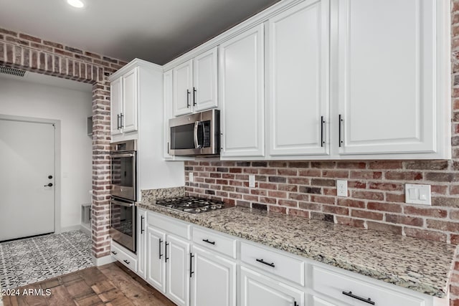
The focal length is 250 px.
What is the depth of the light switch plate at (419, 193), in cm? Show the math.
Opposite edges: (404, 194), (431, 194)
Real size ~ 15.5 cm
Size in pixels = 431 - 404 = 27 px
Depth = focal length * real size / size in pixels = 250 * 15.5 / 27 = 143.5 cm
